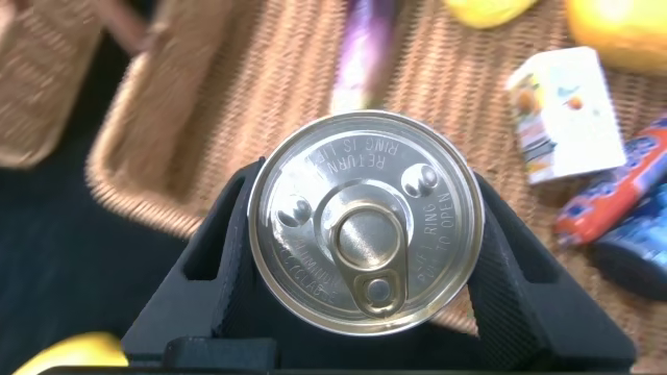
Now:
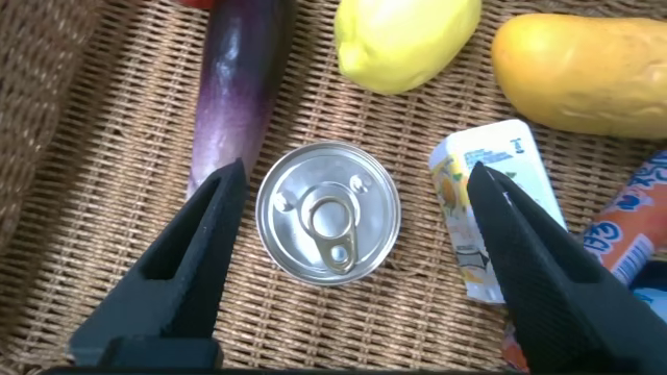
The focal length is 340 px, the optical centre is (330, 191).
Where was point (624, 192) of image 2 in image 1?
[660, 116]
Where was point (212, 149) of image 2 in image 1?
[355, 54]
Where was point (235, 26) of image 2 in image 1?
out of view
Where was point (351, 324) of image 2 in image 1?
hidden
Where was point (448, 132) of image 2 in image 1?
[520, 65]
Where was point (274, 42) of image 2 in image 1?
out of view
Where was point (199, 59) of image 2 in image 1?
out of view
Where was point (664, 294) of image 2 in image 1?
out of view
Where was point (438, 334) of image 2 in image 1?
hidden
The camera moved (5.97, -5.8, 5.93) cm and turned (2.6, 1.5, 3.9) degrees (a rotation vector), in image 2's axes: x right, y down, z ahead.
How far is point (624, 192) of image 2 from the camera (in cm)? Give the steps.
Match in image 1: (660, 116)
Lens distortion: small
With the camera's turn undone = (660, 116) rotated by (-2.6, -1.5, -3.9) degrees = (635, 112)
Disparity in y = 112 - 192 = -80 px
Pixels from centre = 112 - 191 = -79 px
Depth = (focal length * move down - pixels from centre * move ahead) / disparity = (340 * (-5.8) - (-79) * 5.93) / (-80) = (-1972 - (-468.47)) / (-80) = -1503.53 / (-80) = 18.8 cm
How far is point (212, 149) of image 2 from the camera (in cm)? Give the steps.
Match in image 1: (355, 54)
Lens distortion: small
With the camera's turn undone = (355, 54) rotated by (-2.6, -1.5, -3.9) degrees = (337, 71)
Disparity in x = 337 - 212 = 125 px
Pixels from centre = 337 - 330 = 7 px
Depth = (focal length * move right - pixels from centre * move ahead) / disparity = (340 * 5.97 - 7 * 5.93) / 125 = (2029.8 - 41.51) / 125 = 1988.29 / 125 = 15.9 cm
